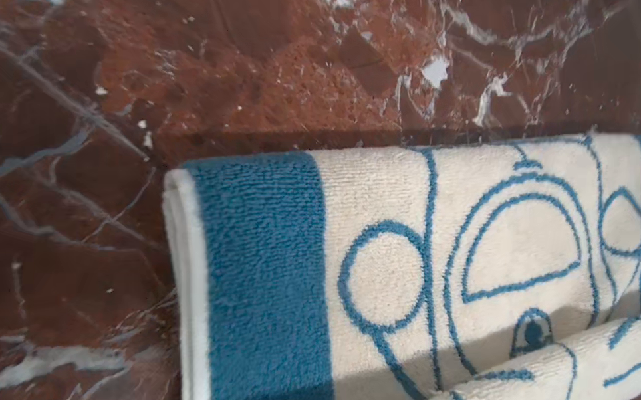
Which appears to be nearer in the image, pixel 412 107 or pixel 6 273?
pixel 6 273

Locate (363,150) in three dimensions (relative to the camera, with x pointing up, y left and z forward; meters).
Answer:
(0.019, -0.018, 0.191)

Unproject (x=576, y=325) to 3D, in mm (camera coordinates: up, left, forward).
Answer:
(-71, -153, 261)

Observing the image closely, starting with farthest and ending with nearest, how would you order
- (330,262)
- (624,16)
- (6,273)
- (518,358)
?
(624,16), (518,358), (330,262), (6,273)

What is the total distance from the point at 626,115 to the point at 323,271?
1.020 ft

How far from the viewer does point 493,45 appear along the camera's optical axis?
26.9 centimetres

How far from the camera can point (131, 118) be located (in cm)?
15.9

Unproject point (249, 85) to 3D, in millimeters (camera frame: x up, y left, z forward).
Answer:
(43, 28, 184)

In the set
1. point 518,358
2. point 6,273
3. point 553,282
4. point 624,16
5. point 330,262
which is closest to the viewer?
point 6,273

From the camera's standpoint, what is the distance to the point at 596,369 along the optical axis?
0.231 metres

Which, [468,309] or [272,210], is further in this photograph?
[468,309]

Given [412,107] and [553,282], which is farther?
[553,282]

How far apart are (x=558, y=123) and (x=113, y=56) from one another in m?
0.270

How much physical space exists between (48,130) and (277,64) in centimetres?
8.9

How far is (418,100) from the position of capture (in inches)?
9.19

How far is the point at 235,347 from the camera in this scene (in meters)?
0.149

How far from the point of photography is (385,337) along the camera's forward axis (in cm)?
18.7

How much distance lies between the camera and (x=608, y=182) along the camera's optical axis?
28.1cm

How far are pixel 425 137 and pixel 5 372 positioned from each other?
196 mm

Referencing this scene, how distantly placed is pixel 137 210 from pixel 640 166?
1.037 feet

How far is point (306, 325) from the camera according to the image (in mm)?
167

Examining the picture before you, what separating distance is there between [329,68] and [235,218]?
90mm

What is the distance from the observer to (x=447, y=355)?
204mm
